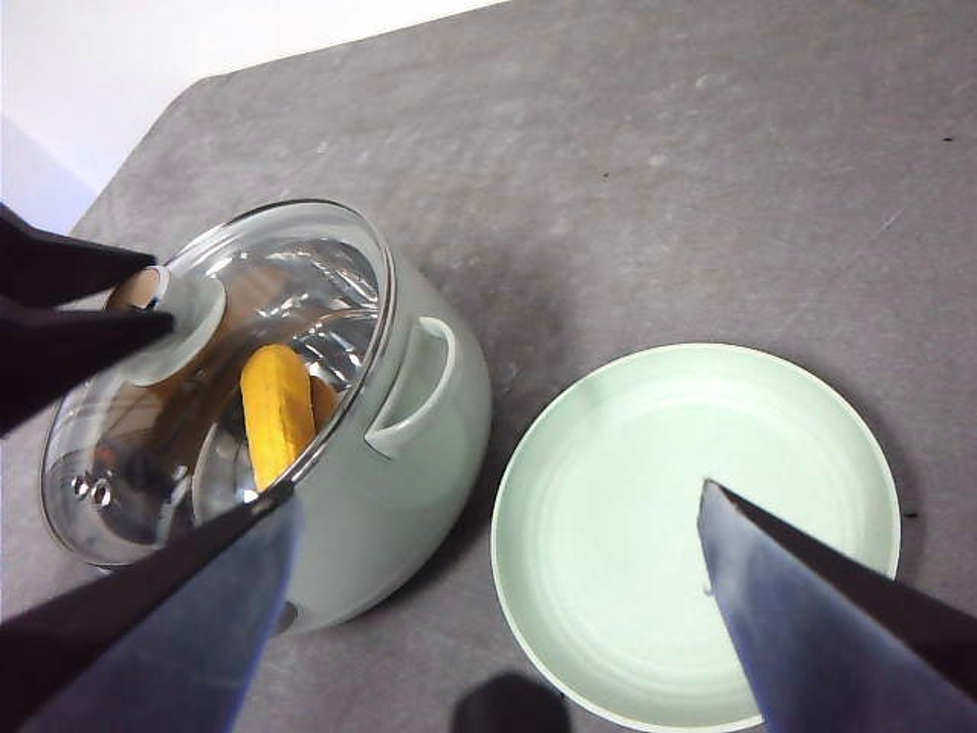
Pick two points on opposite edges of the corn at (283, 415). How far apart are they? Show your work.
Actual size ≈ 4.0 cm
Edge pixels: (245, 421), (311, 411)
Apparent size = sqrt((311 - 245)^2 + (421 - 411)^2) = 67 px
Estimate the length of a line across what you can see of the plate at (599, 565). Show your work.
Actual size ≈ 19.8 cm
Edge pixels: (550, 678), (819, 381)
Apparent size = sqrt((819 - 550)^2 + (678 - 381)^2) = 401 px
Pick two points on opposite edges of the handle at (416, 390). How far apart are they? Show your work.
Actual size ≈ 7.2 cm
Edge pixels: (387, 455), (447, 324)
Apparent size = sqrt((447 - 387)^2 + (455 - 324)^2) = 144 px
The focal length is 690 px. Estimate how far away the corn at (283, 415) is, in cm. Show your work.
Depth = focal length * actual size / apparent size = 690 * 4.0 / 67 = 41.2 cm
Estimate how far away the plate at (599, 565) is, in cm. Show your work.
Depth = focal length * actual size / apparent size = 690 * 19.8 / 401 = 34.1 cm
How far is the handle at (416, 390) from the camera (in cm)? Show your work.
Depth = focal length * actual size / apparent size = 690 * 7.2 / 144 = 34.5 cm
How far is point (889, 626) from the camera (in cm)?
8.1
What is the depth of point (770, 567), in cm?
10.4
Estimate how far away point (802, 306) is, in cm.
40.5
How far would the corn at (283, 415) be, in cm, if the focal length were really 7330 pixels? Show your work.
Depth = focal length * actual size / apparent size = 7330 * 4.0 / 67 = 437.6 cm
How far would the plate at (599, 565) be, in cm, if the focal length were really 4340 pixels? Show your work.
Depth = focal length * actual size / apparent size = 4340 * 19.8 / 401 = 214.3 cm
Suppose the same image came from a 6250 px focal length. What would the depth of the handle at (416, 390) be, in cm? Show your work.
Depth = focal length * actual size / apparent size = 6250 * 7.2 / 144 = 312.5 cm
